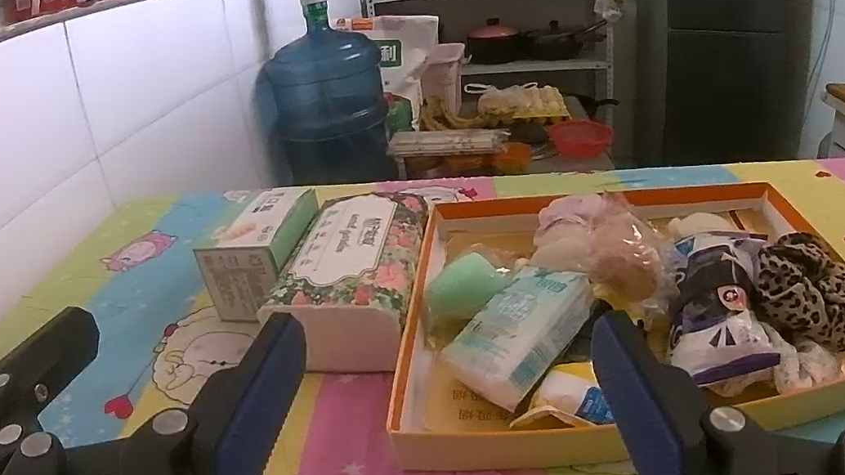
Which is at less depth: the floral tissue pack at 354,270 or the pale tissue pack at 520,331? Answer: The pale tissue pack, by the look of it.
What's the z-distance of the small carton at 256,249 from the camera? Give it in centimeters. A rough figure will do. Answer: It's roughly 31 cm from the lens.
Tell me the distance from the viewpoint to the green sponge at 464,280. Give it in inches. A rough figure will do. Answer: 12 in or so.
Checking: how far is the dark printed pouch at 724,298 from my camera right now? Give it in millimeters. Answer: Its depth is about 233 mm.
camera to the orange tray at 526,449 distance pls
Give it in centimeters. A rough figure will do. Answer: It's 20 cm away.
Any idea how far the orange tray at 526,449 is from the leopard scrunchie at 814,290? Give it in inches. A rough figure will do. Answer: That's roughly 7 in.
